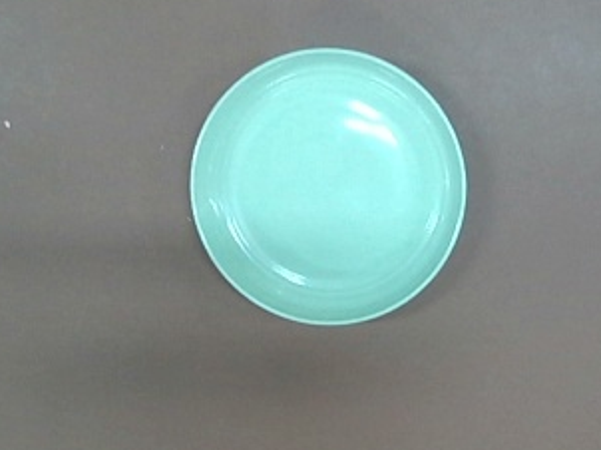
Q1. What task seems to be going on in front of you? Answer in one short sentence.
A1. No task is clearly under way, as nothing is being held or moved.

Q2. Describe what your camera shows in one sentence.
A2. A shiny, round mint-green dish with a raised rim sits on a plain grey-brown surface, with nothing else around it but a few tiny pale specks.

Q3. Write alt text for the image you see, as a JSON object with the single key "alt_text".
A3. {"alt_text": "Top-down view of an empty, glossy mint-green plate on a plain grey-brown surface"}

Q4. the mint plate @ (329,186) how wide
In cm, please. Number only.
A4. 20.0

